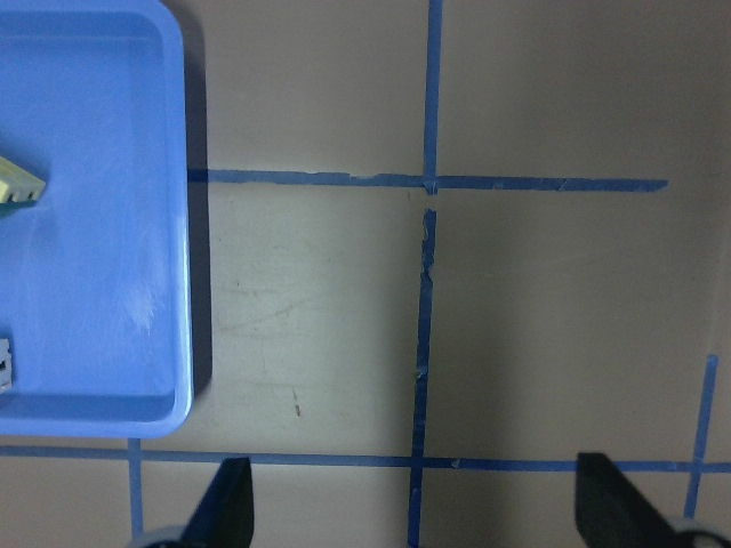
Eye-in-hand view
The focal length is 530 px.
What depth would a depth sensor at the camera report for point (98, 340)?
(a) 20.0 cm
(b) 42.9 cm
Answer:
b
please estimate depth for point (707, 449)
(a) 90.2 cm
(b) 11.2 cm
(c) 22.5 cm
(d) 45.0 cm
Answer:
d
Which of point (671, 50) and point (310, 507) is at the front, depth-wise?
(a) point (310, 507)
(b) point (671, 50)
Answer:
b
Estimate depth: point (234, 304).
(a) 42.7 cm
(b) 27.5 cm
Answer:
a
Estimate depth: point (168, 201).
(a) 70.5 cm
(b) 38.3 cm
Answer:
b
